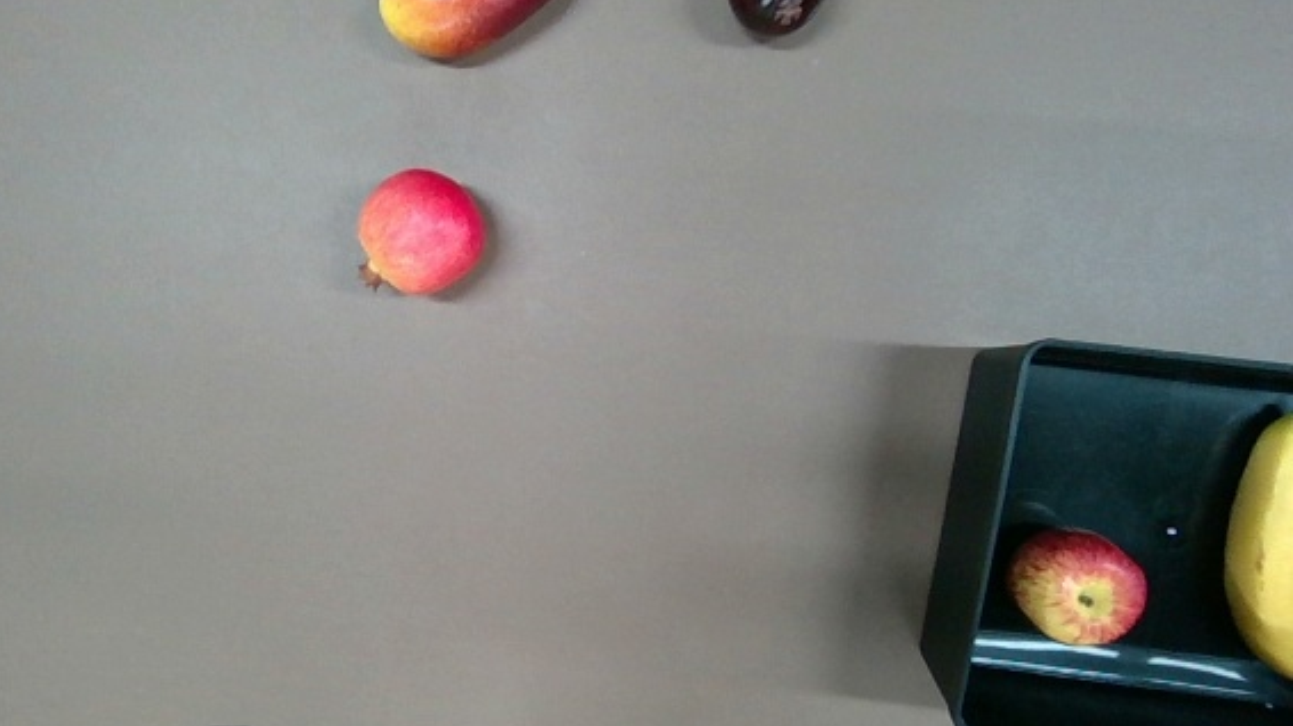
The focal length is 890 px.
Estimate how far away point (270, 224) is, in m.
0.620
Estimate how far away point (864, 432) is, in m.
0.607
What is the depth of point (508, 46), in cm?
58.8
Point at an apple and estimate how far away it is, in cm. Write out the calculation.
Location: (1074, 587)
Endpoints: (1039, 630), (1113, 546)
Apparent span = √((1113 - 1039)² + (630 - 546)²) = 112 px
Real span ≈ 6.9 cm
Distance = focal length · real span / apparent span = 890 · 6.9 / 112 = 54.8 cm
